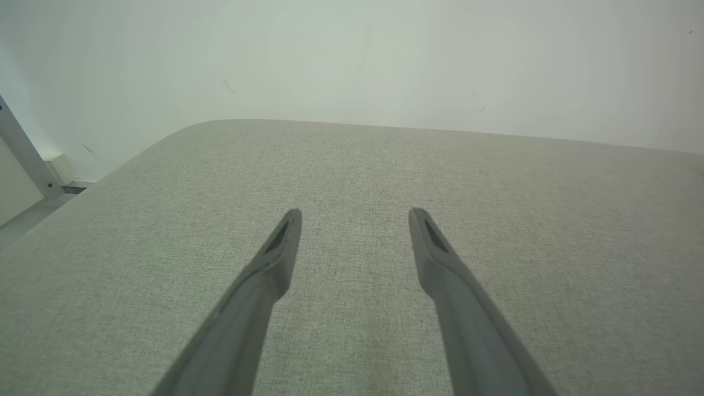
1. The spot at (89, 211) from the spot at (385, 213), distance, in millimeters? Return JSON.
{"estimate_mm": 309}
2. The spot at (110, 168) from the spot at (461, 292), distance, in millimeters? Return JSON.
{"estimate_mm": 1051}
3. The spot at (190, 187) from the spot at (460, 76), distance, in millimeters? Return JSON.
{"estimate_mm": 577}
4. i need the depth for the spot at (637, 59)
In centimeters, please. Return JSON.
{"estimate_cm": 53.9}
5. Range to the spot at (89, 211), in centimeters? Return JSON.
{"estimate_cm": 26.9}
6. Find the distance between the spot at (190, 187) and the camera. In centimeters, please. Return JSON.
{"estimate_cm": 29.5}
